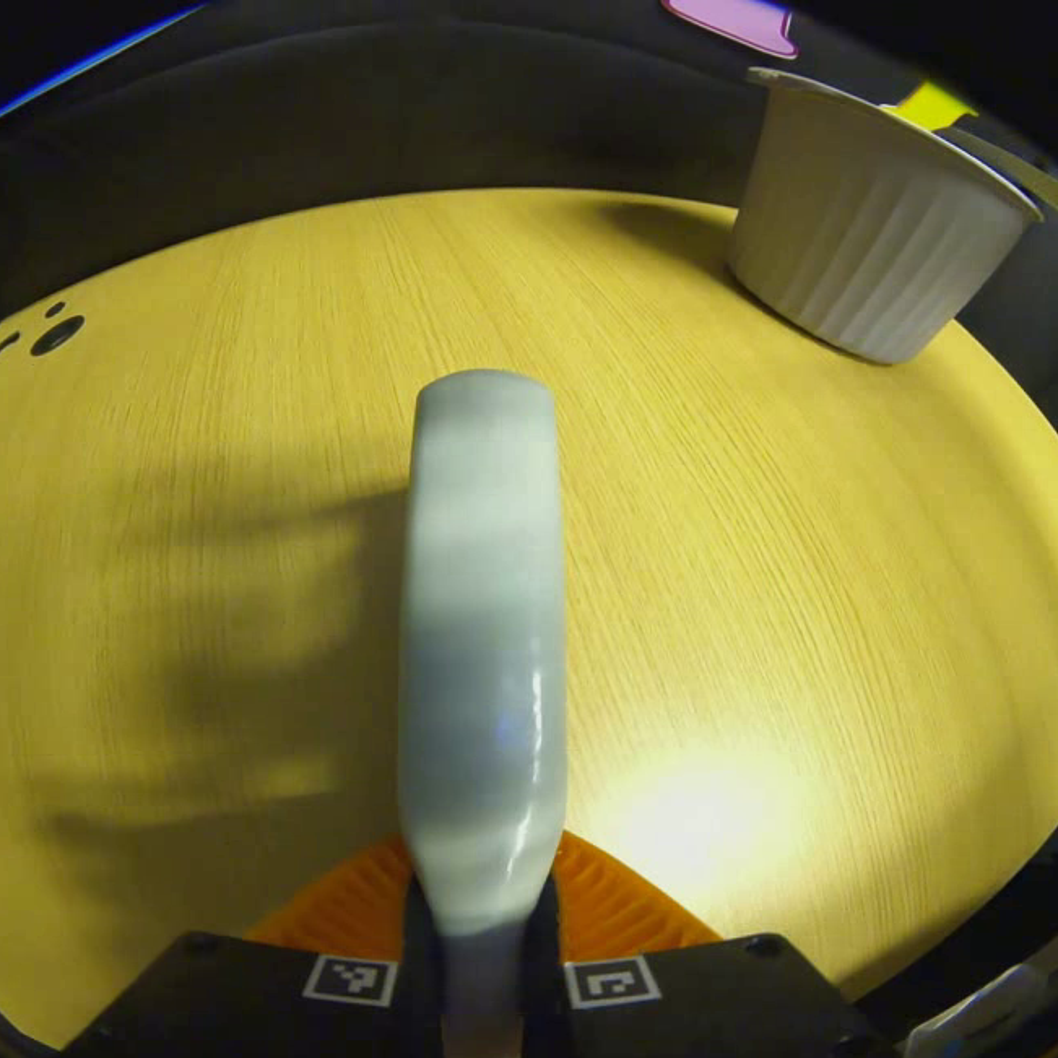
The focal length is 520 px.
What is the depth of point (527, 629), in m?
0.11
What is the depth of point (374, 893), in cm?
10.1
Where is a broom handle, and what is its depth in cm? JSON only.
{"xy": [481, 650], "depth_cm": 10.7}
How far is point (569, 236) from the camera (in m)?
0.28
